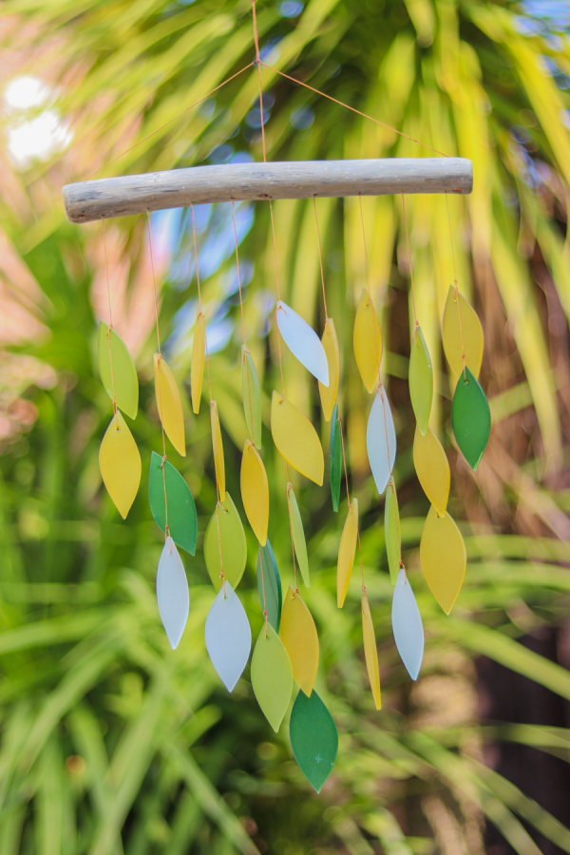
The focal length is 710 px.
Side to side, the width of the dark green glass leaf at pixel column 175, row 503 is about three centimetres.
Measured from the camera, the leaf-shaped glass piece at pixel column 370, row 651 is forty-eight centimetres away.
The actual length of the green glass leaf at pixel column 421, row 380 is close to eight centimetres.
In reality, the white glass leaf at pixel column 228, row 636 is three centimetres wide.
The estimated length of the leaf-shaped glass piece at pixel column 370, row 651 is eight centimetres.
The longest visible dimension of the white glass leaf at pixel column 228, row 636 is seven centimetres.
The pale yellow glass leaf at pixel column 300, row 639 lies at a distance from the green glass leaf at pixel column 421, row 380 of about twenty centimetres.
